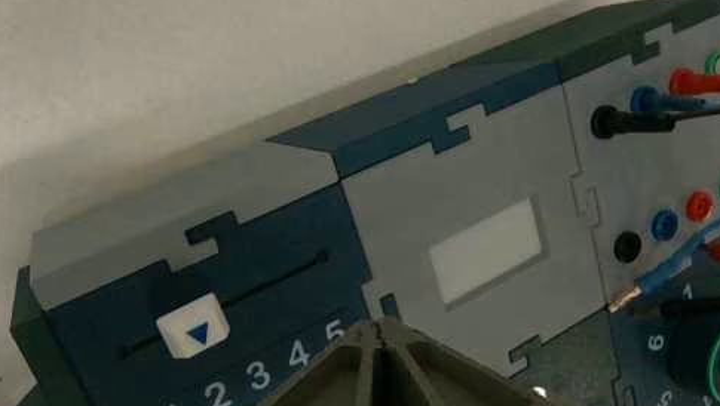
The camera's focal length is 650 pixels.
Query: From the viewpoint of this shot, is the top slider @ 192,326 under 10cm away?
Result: No
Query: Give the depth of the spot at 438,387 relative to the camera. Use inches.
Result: It's about 3.9in away.
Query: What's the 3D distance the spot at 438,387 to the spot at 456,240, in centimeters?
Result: Approximately 14.4cm.
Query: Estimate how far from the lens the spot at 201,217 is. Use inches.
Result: 7.7in.
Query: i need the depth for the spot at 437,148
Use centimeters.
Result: Close to 23.1cm.
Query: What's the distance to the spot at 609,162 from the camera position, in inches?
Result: Around 10.6in.
